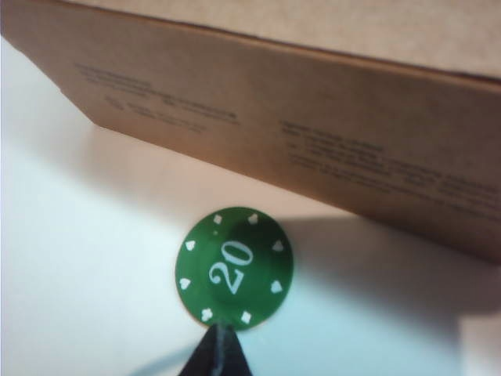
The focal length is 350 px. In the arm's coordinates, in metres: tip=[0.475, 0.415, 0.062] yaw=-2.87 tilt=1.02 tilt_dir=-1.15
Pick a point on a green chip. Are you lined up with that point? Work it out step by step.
Green chip: pixel (233, 267)
Going straight down, the gripper lands at: (234, 329)
Offset right in the picture ~ 0.000 m
Offset up in the picture ~ 0.018 m
Picture right, in the arm's axes = (cos(yaw), sin(yaw)) = (cos(-2.87), sin(-2.87)) = (-0.963, -0.268)
Picture up, in the arm's axes = (-sin(yaw), cos(yaw)) = (0.268, -0.963)
Move = offset right * picture right + offset up * picture up = 0.000 * (-0.963, -0.268) + 0.018 * (0.268, -0.963) = (0.005, -0.017) m
New position = tip + move = (0.475, 0.415) + (0.005, -0.017) = (0.480, 0.398) m
Distance to move = sqrt(0.005**2 + (-0.017)**2) = 0.018 m
Lined up (within 0.02 m)? 0.018 < 0.02, so yes
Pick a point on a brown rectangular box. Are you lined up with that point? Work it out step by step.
Brown rectangular box: pixel (314, 118)
Going straight down, the gripper lands at: (234, 329)
Offset right in the picture ~ 0.030 m
Offset up in the picture ~ 0.036 m
Picture right, in the arm's axes = (cos(yaw), sin(yaw)) = (cos(-2.87), sin(-2.87)) = (-0.963, -0.268)
Picture up, in the arm's axes = (-sin(yaw), cos(yaw)) = (0.268, -0.963)
Move = offset right * picture right + offset up * picture up = 0.030 * (-0.963, -0.268) + 0.036 * (0.268, -0.963) = (-0.019, -0.043) m
New position = tip + move = (0.475, 0.415) + (-0.019, -0.043) = (0.456, 0.372) m
Distance to move = sqrt((-0.019)**2 + (-0.043)**2) = 0.047 m
Lined up (within 0.02 m)? 0.047 >= 0.02, so no
